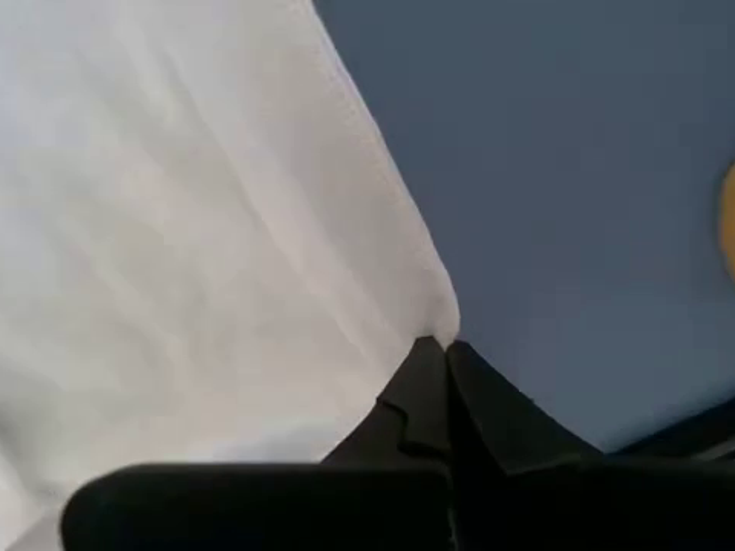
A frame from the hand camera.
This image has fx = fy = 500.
Operator: Which is at a greater distance from the camera, the surface at x=607, y=247 or the surface at x=434, y=389?
Robot: The surface at x=607, y=247
Operator: Which is at a greater distance from the camera, the surface at x=503, y=159 or the surface at x=718, y=455?
Robot: The surface at x=718, y=455
Operator: Which is at a greater distance from the camera, the surface at x=230, y=26 or the surface at x=279, y=414?
Robot: The surface at x=279, y=414
Operator: What's the depth of the surface at x=613, y=221 in this frame in inches? Round it.
Robot: 8 inches
